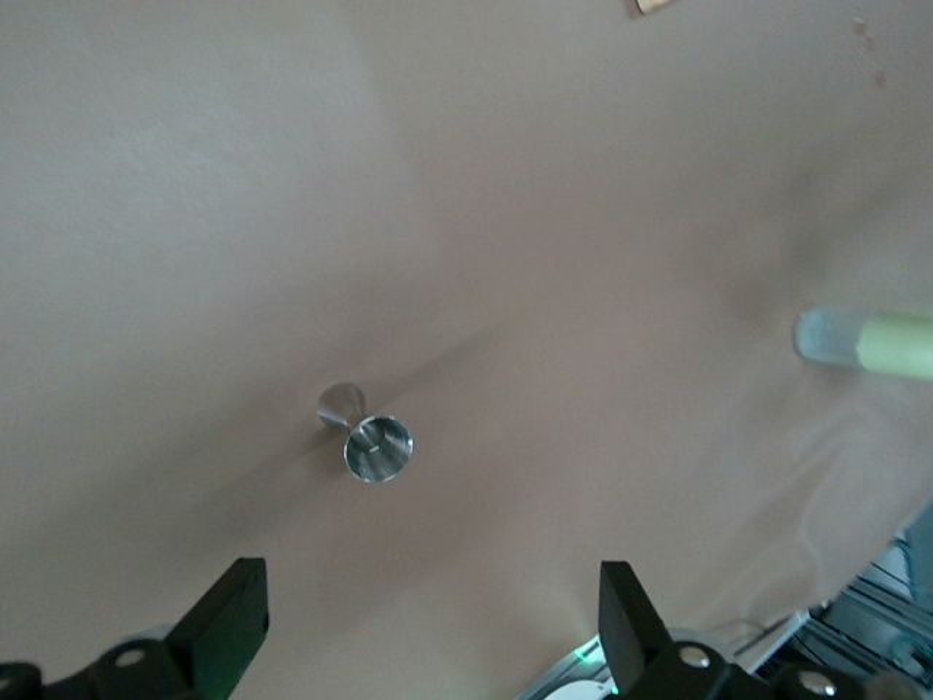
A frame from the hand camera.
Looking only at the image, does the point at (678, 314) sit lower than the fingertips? No.
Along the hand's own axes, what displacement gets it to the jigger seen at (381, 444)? The hand-frame displacement from the fingertips to the jigger seen at (381, 444) is 54 mm to the left, 21 mm down and 237 mm forward.
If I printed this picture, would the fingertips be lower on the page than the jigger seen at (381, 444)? Yes.
